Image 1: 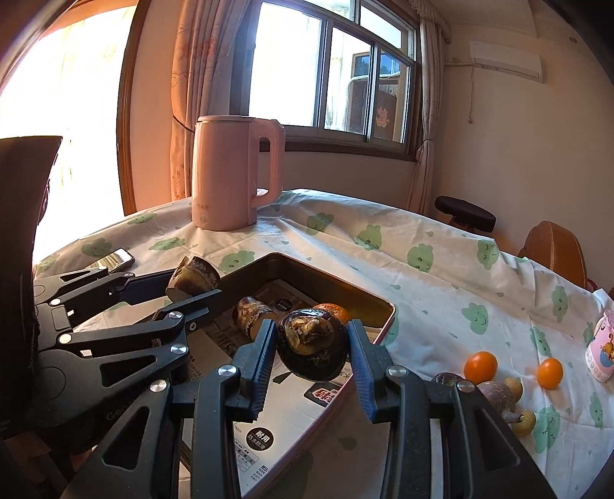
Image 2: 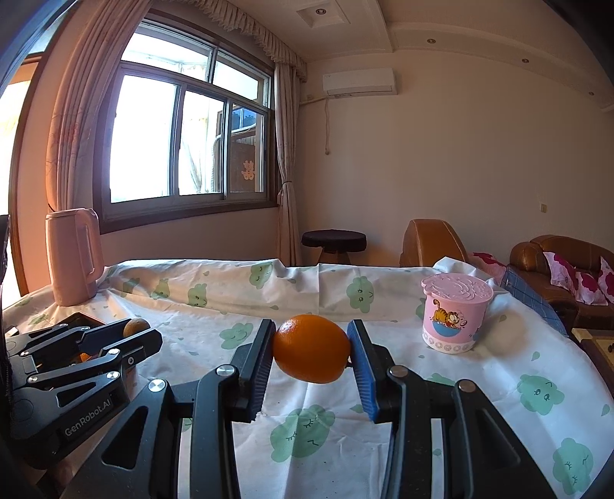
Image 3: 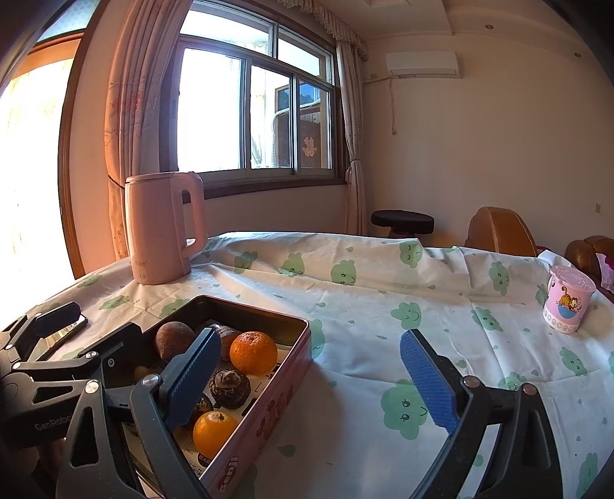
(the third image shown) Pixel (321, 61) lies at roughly 186.6 centimetres from the camera.
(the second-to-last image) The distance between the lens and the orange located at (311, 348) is 10.0 centimetres.
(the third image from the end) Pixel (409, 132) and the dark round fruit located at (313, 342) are 236.8 centimetres apart.
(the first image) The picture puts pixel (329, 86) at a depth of 123.9 centimetres.
